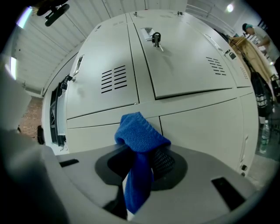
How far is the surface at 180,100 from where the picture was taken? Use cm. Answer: approximately 11.1cm
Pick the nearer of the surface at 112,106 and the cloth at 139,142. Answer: the cloth at 139,142
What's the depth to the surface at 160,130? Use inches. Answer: approximately 4.4in
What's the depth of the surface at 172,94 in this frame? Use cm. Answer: approximately 11.0cm
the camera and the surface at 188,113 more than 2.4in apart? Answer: yes
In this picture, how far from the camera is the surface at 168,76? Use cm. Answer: approximately 11.5cm
